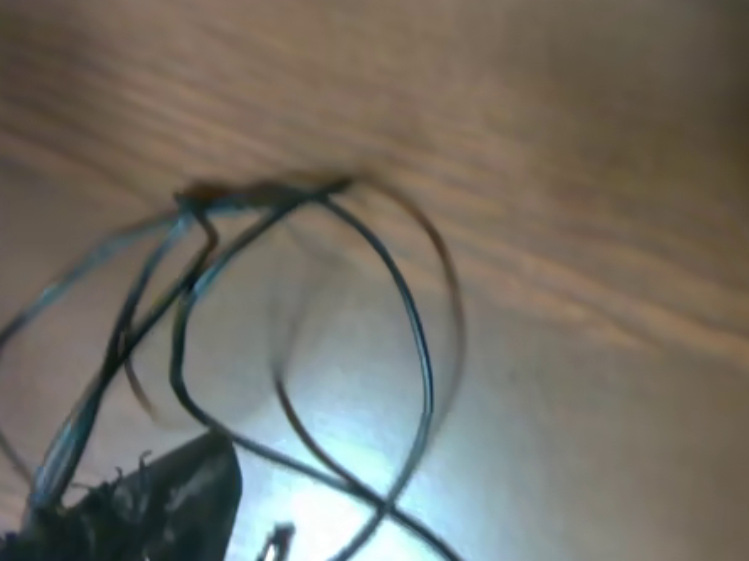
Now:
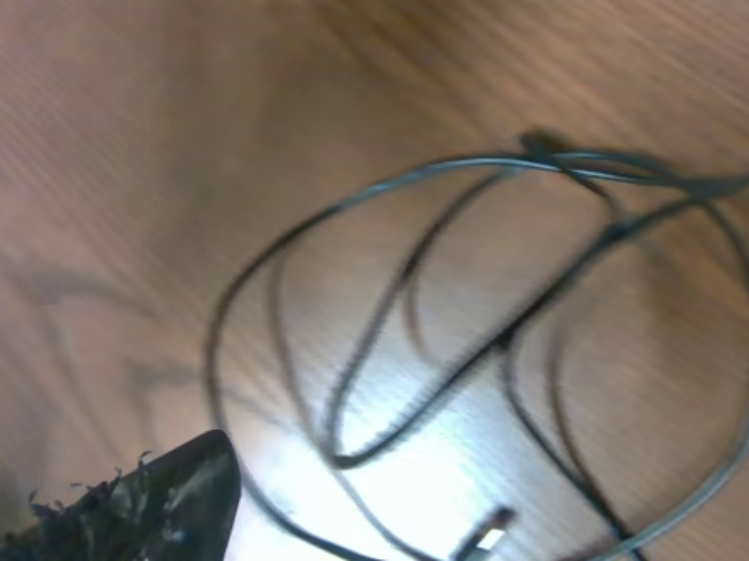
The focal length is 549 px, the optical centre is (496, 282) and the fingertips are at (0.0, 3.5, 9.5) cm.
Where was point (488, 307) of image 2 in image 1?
[203, 358]
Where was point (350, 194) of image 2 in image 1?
[31, 302]
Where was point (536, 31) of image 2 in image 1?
[161, 86]
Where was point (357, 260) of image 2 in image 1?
[68, 354]
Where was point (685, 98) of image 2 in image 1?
[316, 113]
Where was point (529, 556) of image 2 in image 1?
[312, 559]
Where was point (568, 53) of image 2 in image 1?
[198, 99]
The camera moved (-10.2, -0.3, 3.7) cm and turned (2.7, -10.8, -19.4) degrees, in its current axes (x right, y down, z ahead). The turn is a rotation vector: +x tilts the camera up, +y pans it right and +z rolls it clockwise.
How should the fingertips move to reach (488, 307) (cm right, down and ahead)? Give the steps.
Same point in image 1: (203, 358)
Lens distortion: small
Corrected for the turn = (203, 358) rotated by (-2.7, 10.8, 19.4) degrees = (311, 299)
Parallax in x = 311 − 488 = -177 px
Pixels from centre = 311 − 496 = -185 px
Depth = (focal length × move right − pixels from centre × move ahead) ÷ parallax = (549 × (-10.2) − (-185) × 3.7) ÷ (-177) = (-5599.8 − (-684.5)) ÷ (-177) = -4915.3 ÷ (-177) = 27.8 cm
Right of the camera = (x − centre x) × depth ÷ focal length = (488 − 496) × 27.8 ÷ 549 = -0.4 cm
Down from the camera = (y − centre y) × depth ÷ focal length = (307 − 282) × 27.8 ÷ 549 = 1.3 cm
From the fingertips = (right, down, depth) − fingertips = (-0.4, 1.3, 27.8) − (0.0, 3.5, 9.5) = (-0.4, -2.2, 18.3) cm
Would the fingertips close on that exact spot? no
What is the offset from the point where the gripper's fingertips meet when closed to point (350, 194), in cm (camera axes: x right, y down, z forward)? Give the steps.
Same point in image 1: (31, 302)
Lens distortion: small
Corrected for the turn = (31, 302) rotated by (-2.7, 10.8, 19.4) degrees = (198, 203)
Parallax in x = 198 − 350 = -152 px
Pixels from centre = 198 − 496 = -298 px
Depth = (focal length × move right − pixels from centre × move ahead) ÷ parallax = (549 × (-10.2) − (-298) × 3.7) ÷ (-152) = (-5599.8 − (-1102.6)) ÷ (-152) = -4497.2 ÷ (-152) = 29.6 cm
Right of the camera = (x − centre x) × depth ÷ focal length = (350 − 496) × 29.6 ÷ 549 = -7.9 cm
Down from the camera = (y − centre y) × depth ÷ focal length = (194 − 282) × 29.6 ÷ 549 = -4.7 cm
From the fingertips = (right, down, depth) − fingertips = (-7.9, -4.7, 29.6) − (0.0, 3.5, 9.5) = (-7.9, -8.2, 20.1) cm
Would the fingertips close on that exact spot? no
